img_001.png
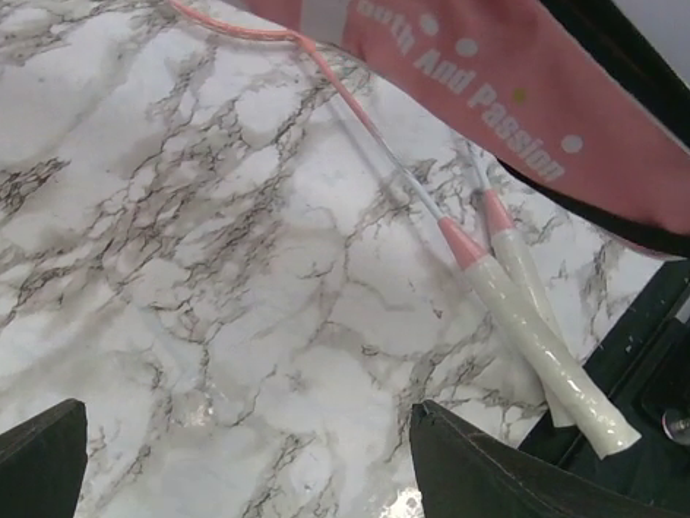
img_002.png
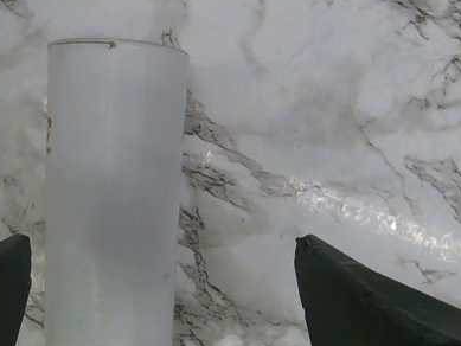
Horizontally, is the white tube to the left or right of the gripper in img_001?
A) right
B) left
A) right
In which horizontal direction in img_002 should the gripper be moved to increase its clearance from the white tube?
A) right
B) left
A) right
